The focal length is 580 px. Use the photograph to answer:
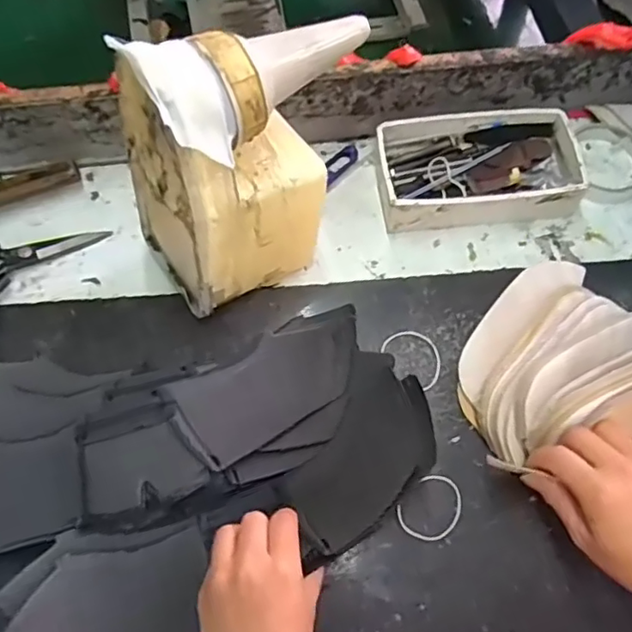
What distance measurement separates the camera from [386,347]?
0.493 metres

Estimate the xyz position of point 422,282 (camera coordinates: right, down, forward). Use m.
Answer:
(0.097, -0.029, 0.525)

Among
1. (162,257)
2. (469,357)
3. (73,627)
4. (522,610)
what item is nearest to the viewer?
(73,627)

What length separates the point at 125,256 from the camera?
0.561 m

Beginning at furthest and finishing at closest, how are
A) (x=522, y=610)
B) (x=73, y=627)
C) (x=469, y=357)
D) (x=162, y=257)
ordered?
(x=162, y=257)
(x=469, y=357)
(x=522, y=610)
(x=73, y=627)

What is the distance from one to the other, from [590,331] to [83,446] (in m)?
0.394

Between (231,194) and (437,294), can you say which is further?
(437,294)

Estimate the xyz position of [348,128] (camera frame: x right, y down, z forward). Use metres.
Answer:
(0.034, -0.192, 0.610)

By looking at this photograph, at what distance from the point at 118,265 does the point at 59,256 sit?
5.4 cm

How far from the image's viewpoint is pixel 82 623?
1.214 ft

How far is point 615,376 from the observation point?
410 mm

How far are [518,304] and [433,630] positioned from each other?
0.264 meters

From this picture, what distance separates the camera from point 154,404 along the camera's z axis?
0.420 metres

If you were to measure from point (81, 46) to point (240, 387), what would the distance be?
151.3 cm

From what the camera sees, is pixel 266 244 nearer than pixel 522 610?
No

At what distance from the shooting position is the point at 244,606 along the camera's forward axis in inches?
13.46

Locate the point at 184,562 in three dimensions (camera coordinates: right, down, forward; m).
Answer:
(-0.092, 0.172, 0.401)

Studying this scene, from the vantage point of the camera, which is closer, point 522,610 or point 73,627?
point 73,627

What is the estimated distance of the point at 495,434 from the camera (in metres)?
0.438

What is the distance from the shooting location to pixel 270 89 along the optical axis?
39.9 centimetres

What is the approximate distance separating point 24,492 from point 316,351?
0.759ft

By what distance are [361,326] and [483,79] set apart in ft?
0.897

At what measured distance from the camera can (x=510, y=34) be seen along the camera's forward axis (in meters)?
2.008
